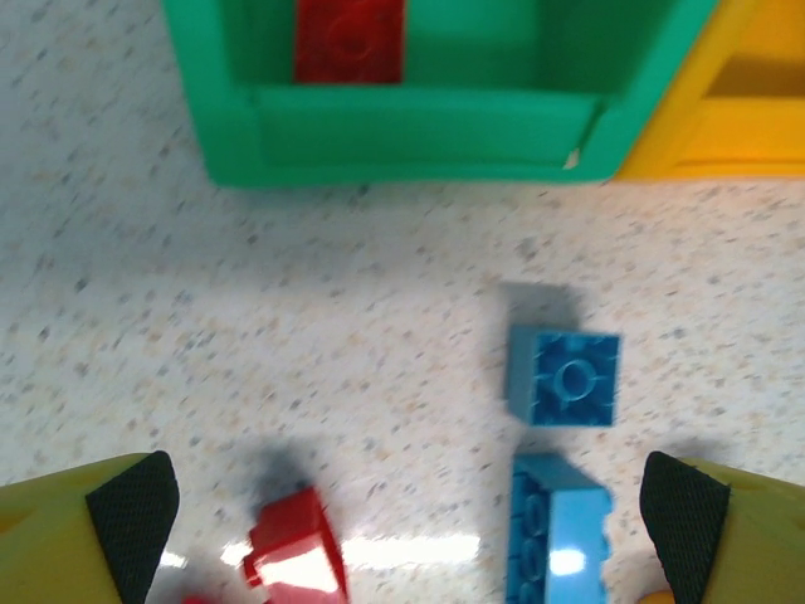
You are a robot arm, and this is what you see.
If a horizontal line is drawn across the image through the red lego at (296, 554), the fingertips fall above it.
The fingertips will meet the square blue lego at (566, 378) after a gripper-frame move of 0.053 m to the right, 0.026 m down and 0.070 m forward.
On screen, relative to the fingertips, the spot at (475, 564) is lower.
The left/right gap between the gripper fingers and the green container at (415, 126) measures 0.001 m to the right.
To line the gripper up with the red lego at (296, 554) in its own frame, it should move 0.032 m to the left and 0.054 m down.
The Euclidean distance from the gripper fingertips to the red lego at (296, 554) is 0.067 m.
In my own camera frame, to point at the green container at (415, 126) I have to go up.
